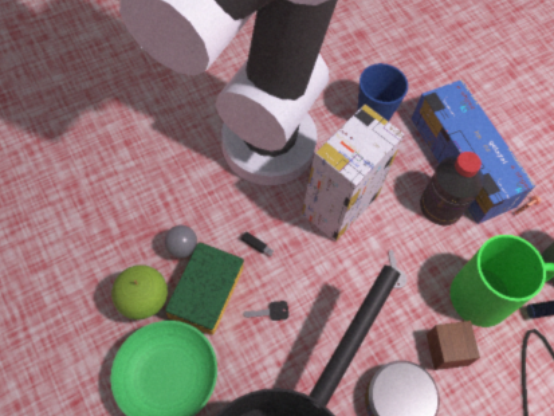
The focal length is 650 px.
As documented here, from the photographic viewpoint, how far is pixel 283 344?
2.698 feet

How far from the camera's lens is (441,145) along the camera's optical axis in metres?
0.92

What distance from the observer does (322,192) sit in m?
0.81

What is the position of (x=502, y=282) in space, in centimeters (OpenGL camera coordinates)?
(30.4, -10.0, -86.8)

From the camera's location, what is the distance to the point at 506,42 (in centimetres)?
105.6

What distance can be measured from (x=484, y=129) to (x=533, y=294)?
0.26 meters

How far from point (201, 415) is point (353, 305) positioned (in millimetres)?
229

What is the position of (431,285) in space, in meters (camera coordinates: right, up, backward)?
(0.207, -0.103, -0.865)

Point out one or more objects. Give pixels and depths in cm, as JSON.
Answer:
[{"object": "bowl", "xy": [164, 373], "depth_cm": 79.6}, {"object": "box", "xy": [350, 172], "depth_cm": 73.9}, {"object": "ball", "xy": [180, 242], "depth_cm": 82.9}]

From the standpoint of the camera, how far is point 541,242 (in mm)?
901

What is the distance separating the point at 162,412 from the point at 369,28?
0.66 meters

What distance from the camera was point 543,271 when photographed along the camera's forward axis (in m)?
0.76

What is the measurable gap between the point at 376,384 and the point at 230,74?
0.51 m

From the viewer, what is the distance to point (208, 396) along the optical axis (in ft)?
2.51

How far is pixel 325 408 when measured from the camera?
69.9 centimetres
